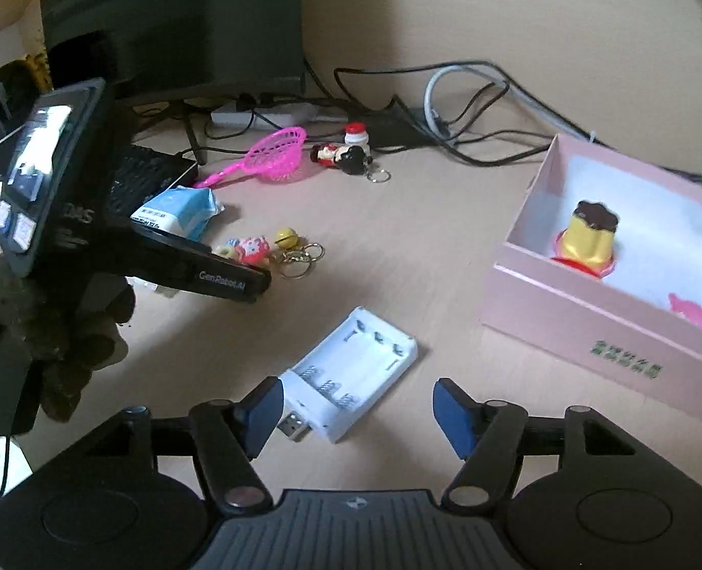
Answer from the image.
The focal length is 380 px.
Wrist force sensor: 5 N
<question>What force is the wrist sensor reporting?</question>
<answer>The wrist sensor is reporting 5 N.</answer>
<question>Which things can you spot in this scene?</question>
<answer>I can see a white battery charger, a pink box with toys in it, keyrings, a pink toy with a net-like head, a blue and white packet, a monitor, a keyboard and some cables.</answer>
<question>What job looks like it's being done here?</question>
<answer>It looks like small items on a desk are being picked up or sorted with hand-held grippers.</answer>
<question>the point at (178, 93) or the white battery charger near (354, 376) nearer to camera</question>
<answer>The white battery charger near (354, 376).</answer>
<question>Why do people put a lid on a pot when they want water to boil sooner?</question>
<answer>The lid traps heat and steam, so the water warms up faster.</answer>
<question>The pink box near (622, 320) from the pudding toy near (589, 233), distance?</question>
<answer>They're about 86 mm apart.</answer>
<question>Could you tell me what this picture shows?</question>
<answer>A gripper's view of a light-coloured desk with small items and a box on it, while a gloved hand holds another black device at the left.</answer>
